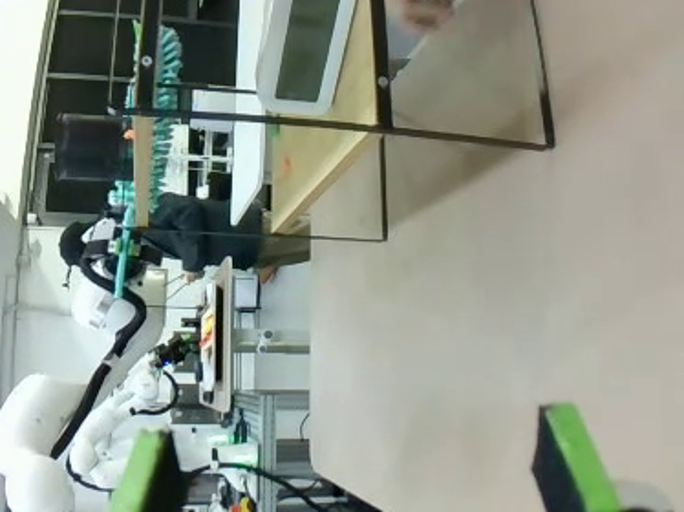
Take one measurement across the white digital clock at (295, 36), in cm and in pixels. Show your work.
Actual size ≈ 7.1 cm
Edges: (266, 32), (344, 43)
Size in the image = √((344 − 266)² + (43 − 32)²) = 79 px
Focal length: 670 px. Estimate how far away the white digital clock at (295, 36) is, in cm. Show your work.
Depth = focal length × actual size ÷ size in the image = 670 × 7.1 ÷ 79 = 60.2 cm
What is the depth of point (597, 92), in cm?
46.4
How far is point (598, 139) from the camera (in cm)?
46.1
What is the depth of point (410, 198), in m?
0.821
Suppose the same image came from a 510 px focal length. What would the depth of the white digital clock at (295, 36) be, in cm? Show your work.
Depth = focal length × actual size ÷ size in the image = 510 × 7.1 ÷ 79 = 45.8 cm
